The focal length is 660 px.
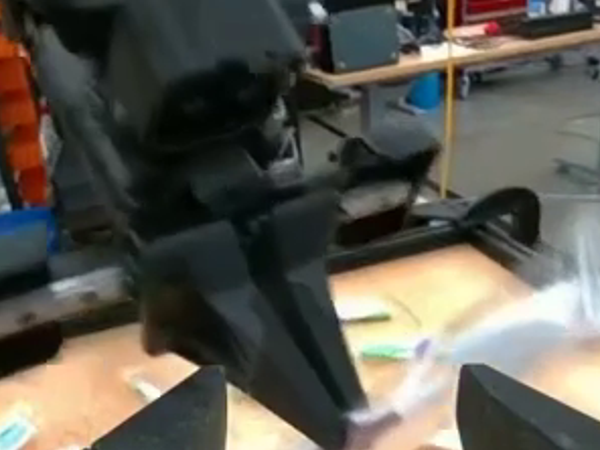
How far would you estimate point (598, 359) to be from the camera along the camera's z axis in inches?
18.56

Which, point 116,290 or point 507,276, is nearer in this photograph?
point 116,290

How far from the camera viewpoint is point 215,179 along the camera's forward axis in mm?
222

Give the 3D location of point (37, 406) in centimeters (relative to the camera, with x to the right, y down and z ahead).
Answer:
(-20.3, 14.0, 49.1)

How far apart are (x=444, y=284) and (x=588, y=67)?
5.12m

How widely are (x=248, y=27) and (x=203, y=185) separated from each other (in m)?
0.05

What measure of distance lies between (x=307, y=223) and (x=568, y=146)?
11.954 ft

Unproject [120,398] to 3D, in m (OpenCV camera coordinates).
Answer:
(-0.138, 0.133, 0.491)

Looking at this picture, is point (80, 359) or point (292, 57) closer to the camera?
point (292, 57)

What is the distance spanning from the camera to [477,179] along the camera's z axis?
326.1cm

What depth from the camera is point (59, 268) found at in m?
0.21

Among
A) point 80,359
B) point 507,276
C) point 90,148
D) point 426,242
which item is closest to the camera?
point 90,148

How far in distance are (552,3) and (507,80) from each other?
8.545 feet

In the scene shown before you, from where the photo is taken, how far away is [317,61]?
2233mm

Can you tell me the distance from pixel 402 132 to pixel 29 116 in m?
2.26

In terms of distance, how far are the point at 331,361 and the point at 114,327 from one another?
44.1 centimetres

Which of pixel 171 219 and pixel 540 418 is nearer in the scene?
pixel 540 418

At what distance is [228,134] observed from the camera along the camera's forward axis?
0.746 ft

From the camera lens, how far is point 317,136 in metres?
4.04

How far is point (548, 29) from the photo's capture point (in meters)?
2.40

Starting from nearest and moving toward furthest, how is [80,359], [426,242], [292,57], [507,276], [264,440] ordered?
[292,57] < [264,440] < [80,359] < [507,276] < [426,242]

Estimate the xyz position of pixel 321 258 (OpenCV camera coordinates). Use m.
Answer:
(0.007, 0.012, 0.224)

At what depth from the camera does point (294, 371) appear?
19.0cm
